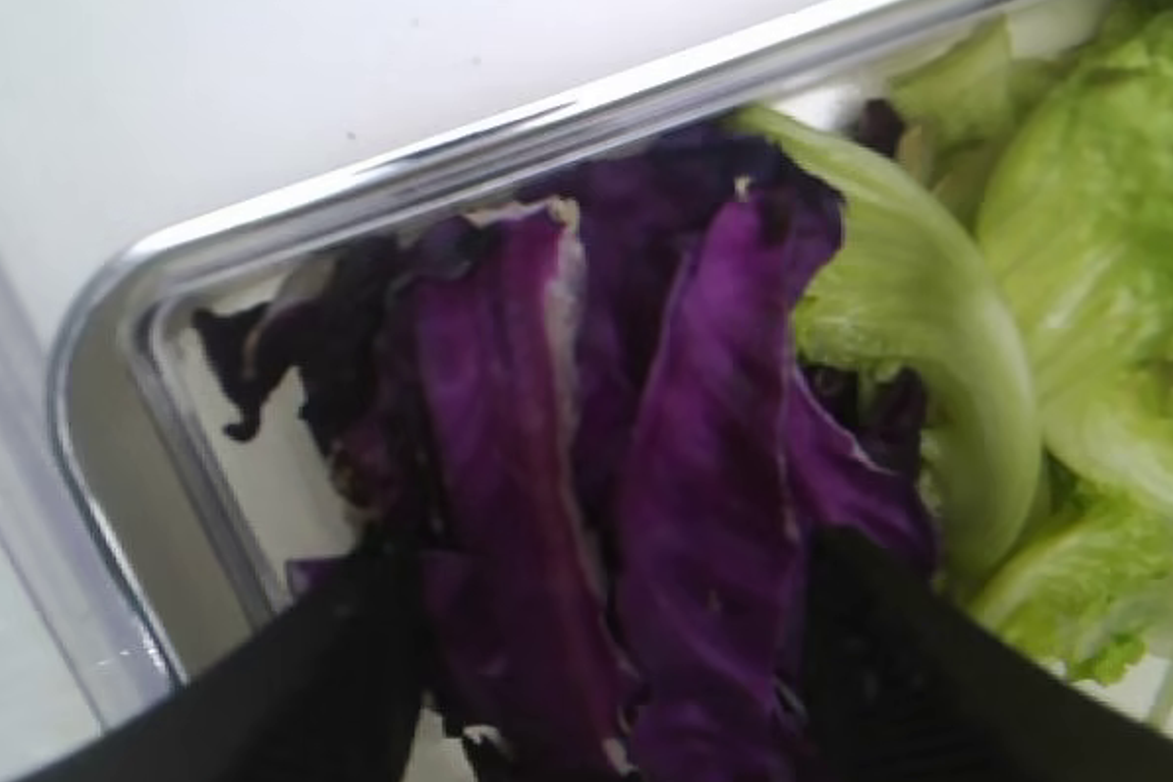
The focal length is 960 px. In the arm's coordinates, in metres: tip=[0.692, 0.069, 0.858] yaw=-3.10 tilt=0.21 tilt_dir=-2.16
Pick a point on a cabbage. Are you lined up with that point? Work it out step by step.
Cabbage: at (625, 539)
Spot straight below the gripper: (593, 527)
Offset right in the image ≈ 0.005 m
Offset up in the image ≈ -0.002 m
Image right, in the arm's axes = (cos(yaw), sin(yaw)) = (cos(-3.10), sin(-3.10)) = (-0.999, -0.042)
Image up, in the arm's axes = (-sin(yaw), cos(yaw)) = (0.042, -0.999)
Move = offset right × image right + offset up × image up = 0.005 × (-0.999, -0.042) + (-0.002) × (0.042, -0.999) = (-0.005, 0.002) m
Goal = tip + move = (0.692, 0.069) + (-0.005, 0.002) = (0.687, 0.071) m
Distance to move = √((-0.005)² + 0.002²) = 0.005 m
Lined up (within 0.02 m)? 0.005 < 0.02, so yes
